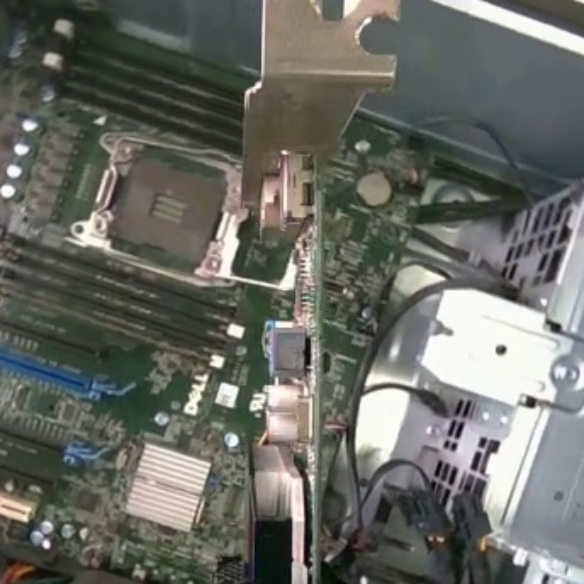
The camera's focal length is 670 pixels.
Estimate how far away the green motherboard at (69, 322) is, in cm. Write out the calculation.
Physical span ~ 30.8 cm
Opposite edges: (25, 541), (128, 37)
Span in the image = sqrt((128 - 25)**2 + (541 - 37)**2) = 514 px
Depth = focal length * physical span / span in the image = 670 * 30.8 / 514 = 40.1 cm
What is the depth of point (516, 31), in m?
0.271
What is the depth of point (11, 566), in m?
0.378
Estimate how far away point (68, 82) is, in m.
0.395
